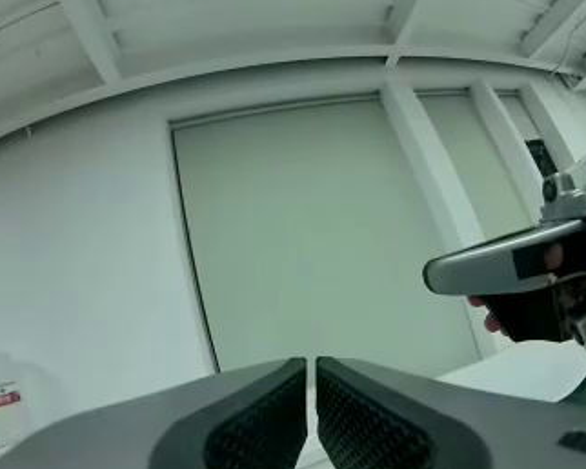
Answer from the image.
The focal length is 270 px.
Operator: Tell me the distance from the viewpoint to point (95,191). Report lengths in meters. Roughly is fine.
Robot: Roughly 1.4 meters.
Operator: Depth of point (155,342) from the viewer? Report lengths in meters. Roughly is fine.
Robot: Roughly 1.2 meters.
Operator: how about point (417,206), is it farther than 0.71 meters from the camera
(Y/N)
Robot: Y.
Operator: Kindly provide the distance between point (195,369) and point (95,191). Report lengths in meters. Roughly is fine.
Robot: Roughly 1.1 meters.
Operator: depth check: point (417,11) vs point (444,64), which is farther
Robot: Point (444,64).
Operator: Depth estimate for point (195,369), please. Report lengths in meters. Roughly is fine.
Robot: Roughly 1.2 meters.
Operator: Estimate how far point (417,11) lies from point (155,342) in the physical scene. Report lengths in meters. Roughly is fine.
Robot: Roughly 2.4 meters.
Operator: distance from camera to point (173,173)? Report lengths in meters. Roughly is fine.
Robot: Roughly 1.5 meters.
